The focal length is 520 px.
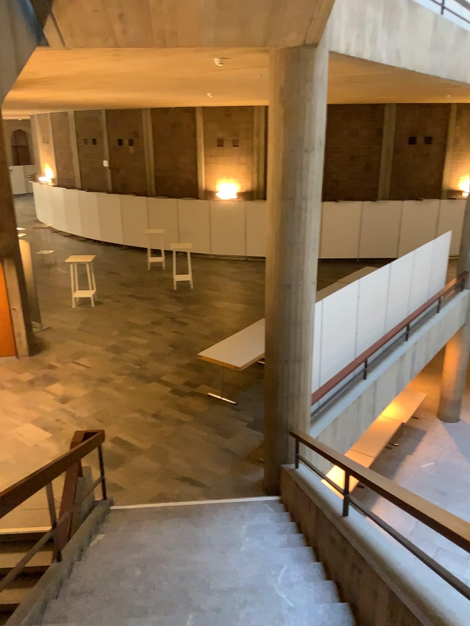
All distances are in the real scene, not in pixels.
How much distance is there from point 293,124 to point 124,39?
160 centimetres

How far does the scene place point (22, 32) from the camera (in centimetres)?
377

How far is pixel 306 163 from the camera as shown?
475 cm

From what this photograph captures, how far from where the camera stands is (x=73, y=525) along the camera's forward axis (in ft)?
14.9

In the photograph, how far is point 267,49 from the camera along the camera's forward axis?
451 cm

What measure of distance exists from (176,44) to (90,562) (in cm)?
425

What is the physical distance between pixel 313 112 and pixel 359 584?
368 cm

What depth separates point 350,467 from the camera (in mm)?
3279

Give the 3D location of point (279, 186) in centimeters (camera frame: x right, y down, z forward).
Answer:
(43, -114, 492)

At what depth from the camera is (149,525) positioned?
4.82 m

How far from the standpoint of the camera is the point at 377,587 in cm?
273

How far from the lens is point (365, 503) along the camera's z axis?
352 cm

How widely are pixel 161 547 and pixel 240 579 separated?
891 millimetres

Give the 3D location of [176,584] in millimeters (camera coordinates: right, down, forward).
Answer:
(-401, 1933, 3615)

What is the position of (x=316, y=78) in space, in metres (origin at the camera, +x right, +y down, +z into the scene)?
(0.71, -1.99, 4.53)

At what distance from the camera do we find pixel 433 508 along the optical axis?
2.17 metres
